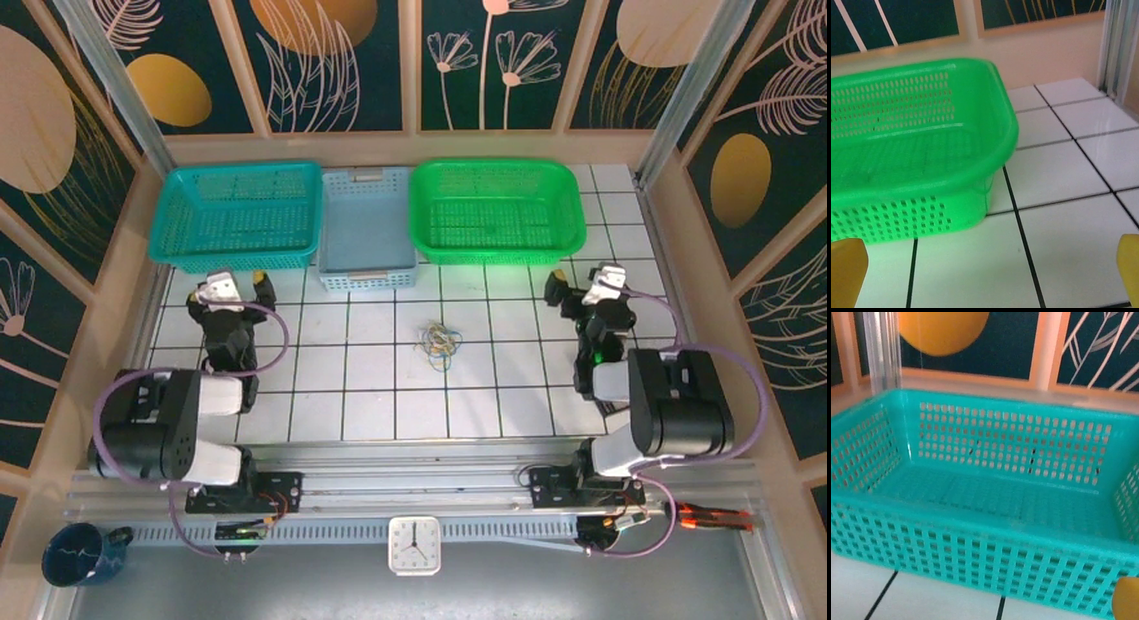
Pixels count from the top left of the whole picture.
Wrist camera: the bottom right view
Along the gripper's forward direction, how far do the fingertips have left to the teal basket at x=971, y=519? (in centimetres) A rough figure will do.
approx. 8 centimetres
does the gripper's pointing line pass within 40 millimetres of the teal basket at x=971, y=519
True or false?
true
